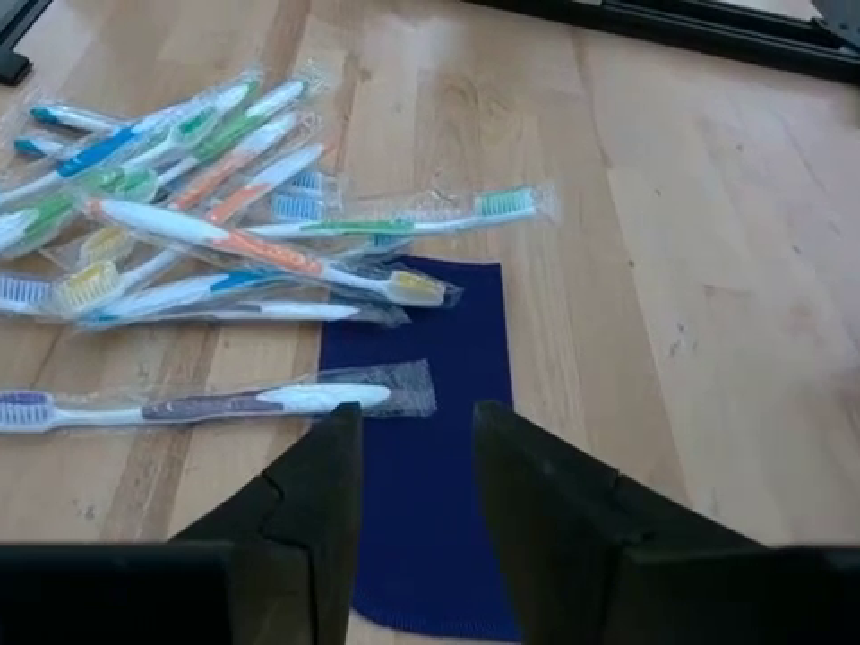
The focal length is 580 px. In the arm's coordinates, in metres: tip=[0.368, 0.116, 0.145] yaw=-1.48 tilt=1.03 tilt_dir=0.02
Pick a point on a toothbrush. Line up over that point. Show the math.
Toothbrush: at (17, 411)
Going straight down, the gripper lands at: (342, 605)
Gap right in the image ~ -0.138 m
Gap up in the image ~ 0.066 m
Image right, in the arm's axes = (cos(yaw), sin(yaw)) = (cos(-1.48), sin(-1.48)) = (0.091, -0.996)
Image up, in the arm's axes = (-sin(yaw), cos(yaw)) = (0.996, 0.091)
Move = gap right * image right + gap up * image up = -0.138 * (0.091, -0.996) + 0.066 * (0.996, 0.091) = (0.053, 0.143) m
Goal = tip + move = (0.368, 0.116) + (0.053, 0.143) = (0.421, 0.259) m
Distance to move = sqrt(0.053**2 + 0.143**2) = 0.153 m
Lined up to begin with (within 0.02 m)? 0.153 >= 0.02, so no
